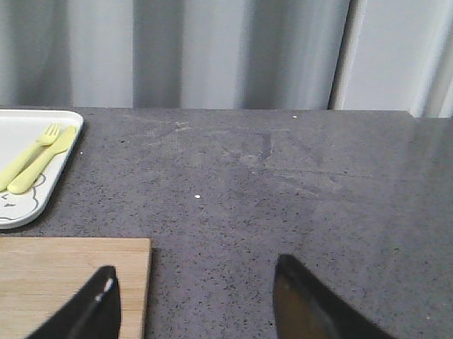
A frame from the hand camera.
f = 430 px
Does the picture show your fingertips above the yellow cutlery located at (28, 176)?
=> no
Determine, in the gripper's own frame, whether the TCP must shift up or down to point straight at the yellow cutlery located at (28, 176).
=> down
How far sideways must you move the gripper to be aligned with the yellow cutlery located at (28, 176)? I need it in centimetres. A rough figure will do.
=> 19 cm left
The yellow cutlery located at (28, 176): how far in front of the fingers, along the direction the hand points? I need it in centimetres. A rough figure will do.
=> 37 cm
